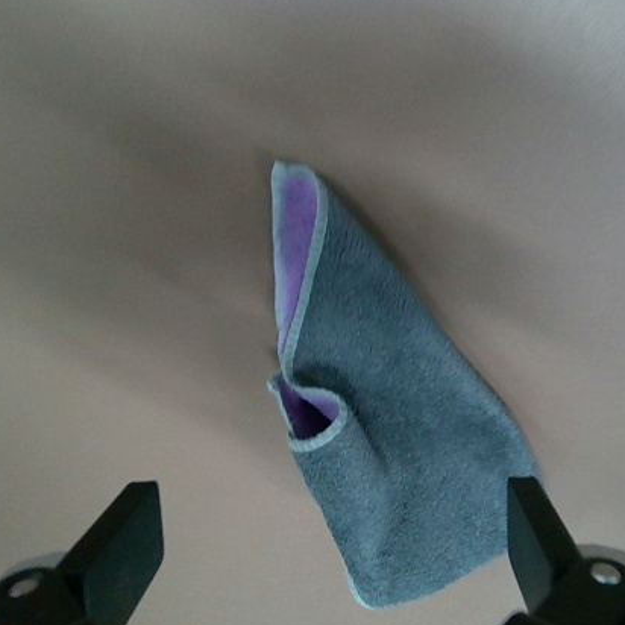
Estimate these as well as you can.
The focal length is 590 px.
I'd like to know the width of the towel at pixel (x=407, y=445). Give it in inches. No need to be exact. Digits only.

3

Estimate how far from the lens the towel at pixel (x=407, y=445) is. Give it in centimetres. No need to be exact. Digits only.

29

